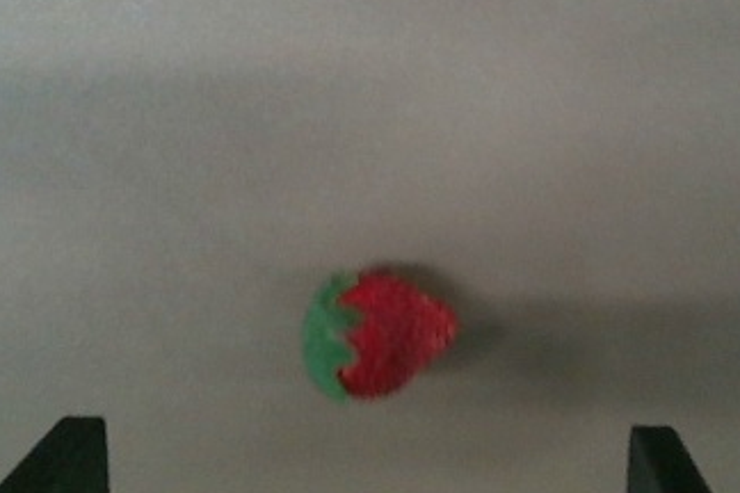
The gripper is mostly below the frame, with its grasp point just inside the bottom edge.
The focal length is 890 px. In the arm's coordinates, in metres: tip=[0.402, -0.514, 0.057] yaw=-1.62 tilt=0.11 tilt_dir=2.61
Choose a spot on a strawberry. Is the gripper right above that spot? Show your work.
Strawberry: at (375, 329)
Spot straight below the gripper: (388, 382)
Error right in the picture ≈ -0.003 m
Error up in the picture ≈ 0.012 m
Picture right, in the arm's axes = (cos(yaw), sin(yaw)) = (cos(-1.62), sin(-1.62)) = (-0.049, -0.999)
Picture up, in the arm's axes = (-sin(yaw), cos(yaw)) = (0.999, -0.049)
Move = error right × picture right + error up × picture up = -0.003 × (-0.049, -0.999) + 0.012 × (0.999, -0.049) = (0.012, 0.002) m
Goal = tip + move = (0.402, -0.514) + (0.012, 0.002) = (0.414, -0.512) m
Length of the move = √(0.012² + 0.002²) = 0.012 m
Lined up (within 0.02 m)? 0.012 < 0.02, so yes
